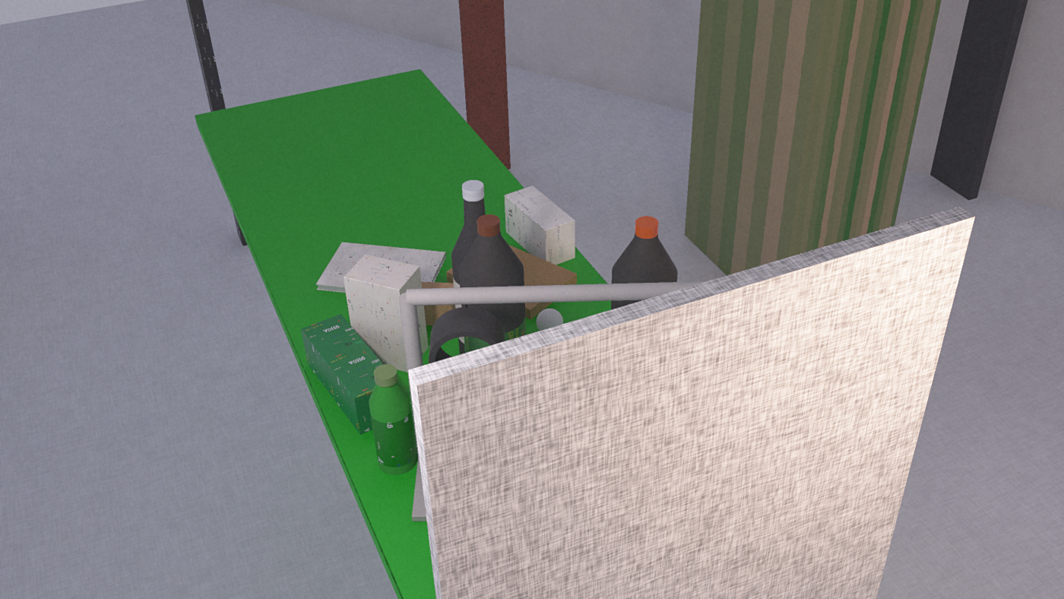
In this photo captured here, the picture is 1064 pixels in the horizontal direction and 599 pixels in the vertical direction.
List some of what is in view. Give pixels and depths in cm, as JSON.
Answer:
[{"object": "ball", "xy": [549, 319], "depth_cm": 168.7}]

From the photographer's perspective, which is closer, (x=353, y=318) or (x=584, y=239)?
(x=353, y=318)

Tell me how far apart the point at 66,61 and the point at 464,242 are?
4007mm

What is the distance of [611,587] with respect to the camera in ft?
3.547

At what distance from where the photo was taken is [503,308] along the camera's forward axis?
1447 millimetres

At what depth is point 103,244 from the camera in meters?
3.646

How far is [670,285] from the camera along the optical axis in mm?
1280

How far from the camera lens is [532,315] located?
174.7cm

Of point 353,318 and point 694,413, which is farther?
point 353,318

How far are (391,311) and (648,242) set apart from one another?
41.5 centimetres

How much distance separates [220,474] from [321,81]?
2328 millimetres

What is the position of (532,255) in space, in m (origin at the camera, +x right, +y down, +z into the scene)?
(0.001, -0.077, 1.861)

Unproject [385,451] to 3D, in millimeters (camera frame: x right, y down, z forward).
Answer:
(-197, 205, 1453)

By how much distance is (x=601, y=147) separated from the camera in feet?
13.451

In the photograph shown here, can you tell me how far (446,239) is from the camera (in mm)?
1946

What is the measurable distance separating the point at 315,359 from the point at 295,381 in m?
1.480

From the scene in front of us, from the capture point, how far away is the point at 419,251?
1896 millimetres

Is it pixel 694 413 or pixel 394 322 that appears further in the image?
pixel 394 322
